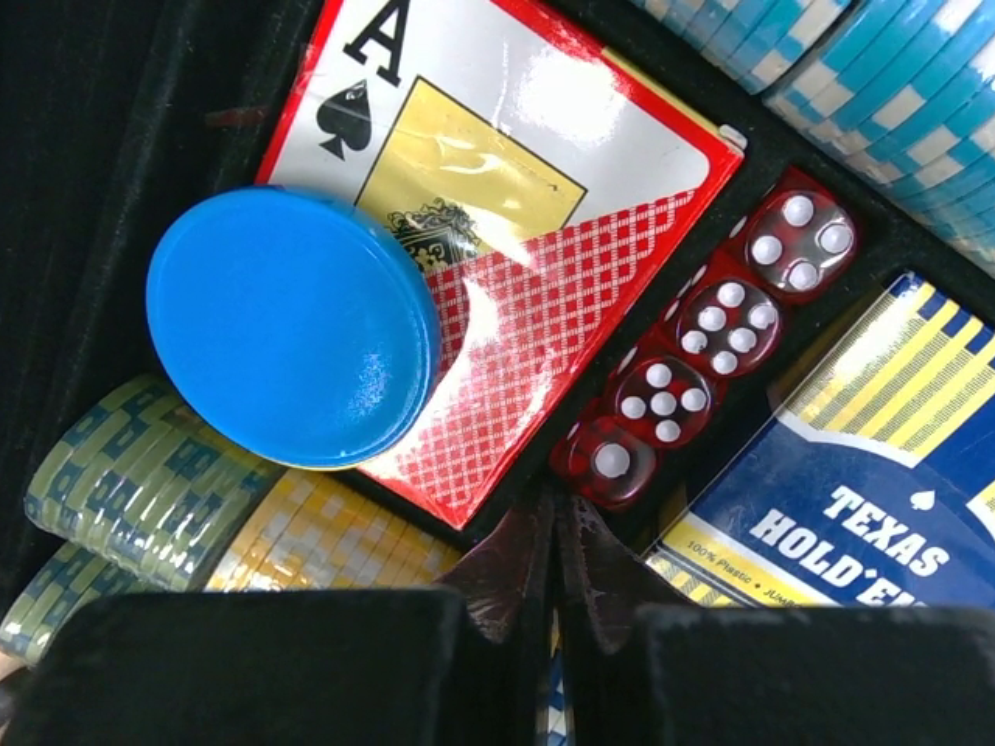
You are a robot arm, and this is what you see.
> Looking at the image, how far left or right of the fingertips is the red die located at [664, 392]? I need it in millimeters.
20 mm to the right
